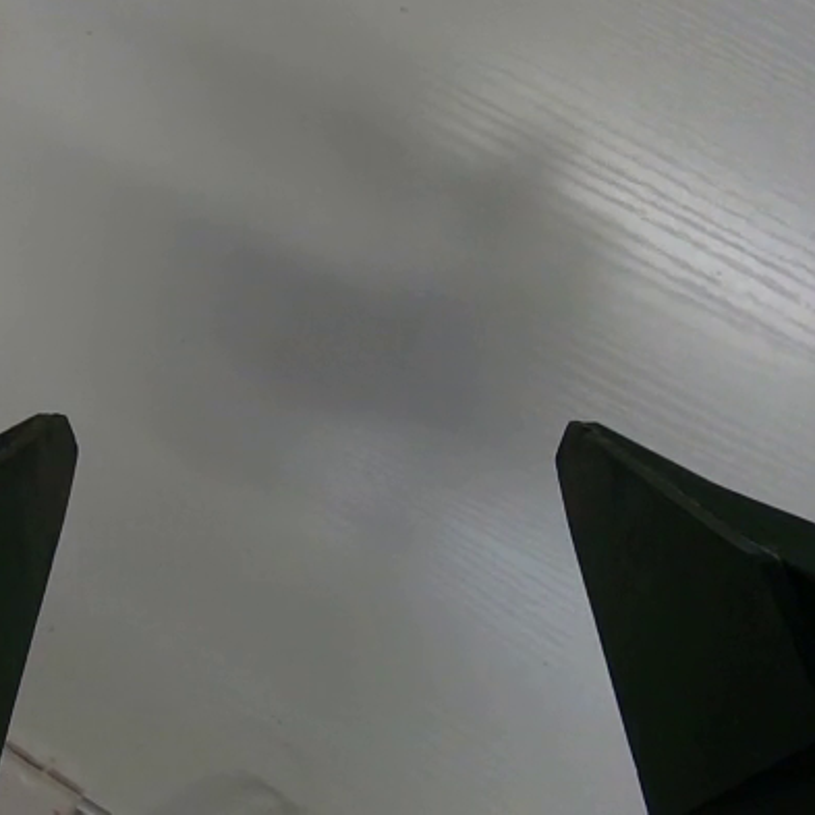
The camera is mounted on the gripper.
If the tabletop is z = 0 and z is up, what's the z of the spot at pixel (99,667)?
0.0 cm.
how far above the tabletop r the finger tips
13.3 cm.
